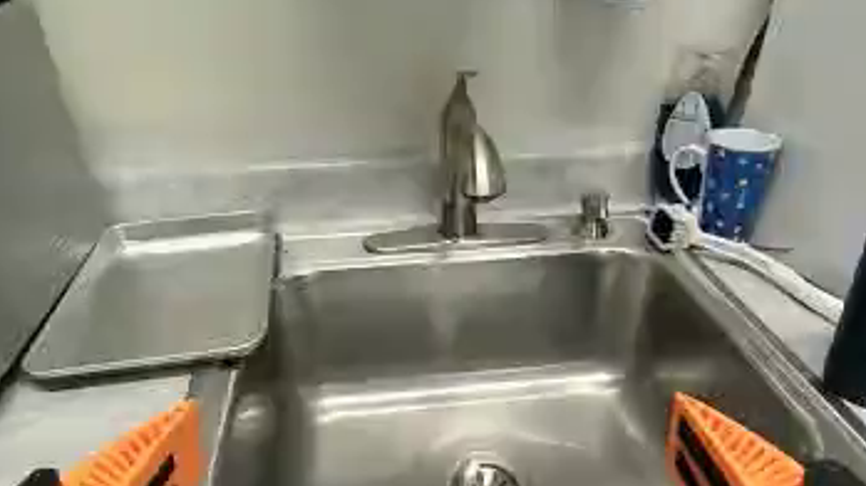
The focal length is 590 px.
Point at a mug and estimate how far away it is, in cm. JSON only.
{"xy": [735, 187], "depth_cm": 76.5}
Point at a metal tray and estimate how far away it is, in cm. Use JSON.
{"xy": [157, 298], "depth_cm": 71.1}
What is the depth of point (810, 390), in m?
0.577
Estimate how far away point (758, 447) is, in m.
0.147
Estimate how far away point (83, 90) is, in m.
0.743
